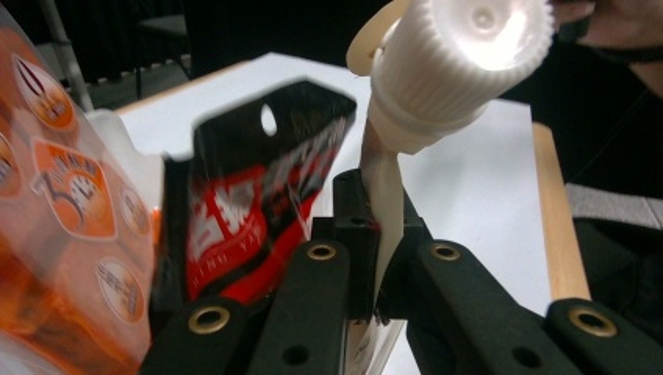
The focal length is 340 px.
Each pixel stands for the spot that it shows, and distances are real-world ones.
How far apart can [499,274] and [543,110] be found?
1.046 metres

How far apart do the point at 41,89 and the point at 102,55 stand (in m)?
2.326

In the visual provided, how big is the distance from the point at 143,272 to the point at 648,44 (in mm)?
496

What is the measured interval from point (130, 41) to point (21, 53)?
7.905 feet

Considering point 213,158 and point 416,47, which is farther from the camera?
point 213,158

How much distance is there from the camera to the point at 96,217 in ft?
0.568

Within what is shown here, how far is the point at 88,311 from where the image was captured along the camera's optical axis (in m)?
0.138

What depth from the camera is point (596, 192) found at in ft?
4.483

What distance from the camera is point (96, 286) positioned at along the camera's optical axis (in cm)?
15.0

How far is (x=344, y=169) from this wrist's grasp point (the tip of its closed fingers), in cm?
25.6

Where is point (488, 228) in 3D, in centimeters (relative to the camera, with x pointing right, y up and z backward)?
(14.2, -3.7, -30.6)

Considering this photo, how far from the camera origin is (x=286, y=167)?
5.16 inches

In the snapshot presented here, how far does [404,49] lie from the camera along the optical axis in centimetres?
6.3

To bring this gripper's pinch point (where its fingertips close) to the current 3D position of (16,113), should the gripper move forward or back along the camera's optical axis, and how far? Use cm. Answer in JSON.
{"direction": "forward", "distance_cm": 3.1}

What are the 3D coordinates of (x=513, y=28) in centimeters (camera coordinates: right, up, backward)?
(3.2, 2.8, -5.9)

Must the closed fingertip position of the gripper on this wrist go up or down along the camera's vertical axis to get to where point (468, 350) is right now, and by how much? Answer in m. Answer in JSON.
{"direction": "down", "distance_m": 0.017}

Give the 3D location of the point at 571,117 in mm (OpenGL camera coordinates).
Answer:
(767, 225, -1078)

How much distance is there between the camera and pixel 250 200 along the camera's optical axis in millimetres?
102

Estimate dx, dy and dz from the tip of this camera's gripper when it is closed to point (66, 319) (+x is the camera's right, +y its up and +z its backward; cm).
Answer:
(-11.1, -4.3, -1.5)

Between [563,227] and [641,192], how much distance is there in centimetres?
126.9

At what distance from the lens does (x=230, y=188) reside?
9.6 centimetres

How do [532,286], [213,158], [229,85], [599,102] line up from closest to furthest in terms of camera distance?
[213,158], [532,286], [229,85], [599,102]

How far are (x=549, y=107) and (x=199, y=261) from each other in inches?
49.52

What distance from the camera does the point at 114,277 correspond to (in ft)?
0.549

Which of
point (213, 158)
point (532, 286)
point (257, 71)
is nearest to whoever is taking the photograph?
point (213, 158)

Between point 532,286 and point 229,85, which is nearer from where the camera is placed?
point 532,286

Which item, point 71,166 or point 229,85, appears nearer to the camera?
point 71,166
